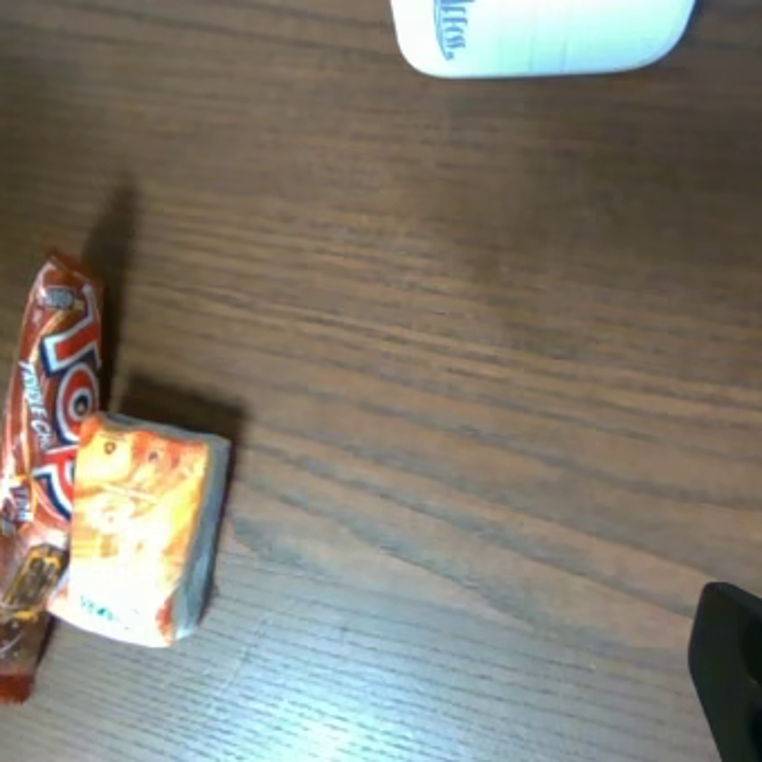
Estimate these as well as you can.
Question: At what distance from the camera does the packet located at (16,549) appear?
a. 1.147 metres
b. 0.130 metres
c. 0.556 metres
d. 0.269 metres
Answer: d

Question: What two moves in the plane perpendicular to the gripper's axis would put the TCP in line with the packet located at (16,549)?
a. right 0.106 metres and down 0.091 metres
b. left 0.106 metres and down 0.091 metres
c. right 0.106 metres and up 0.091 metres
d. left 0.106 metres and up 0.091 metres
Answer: b

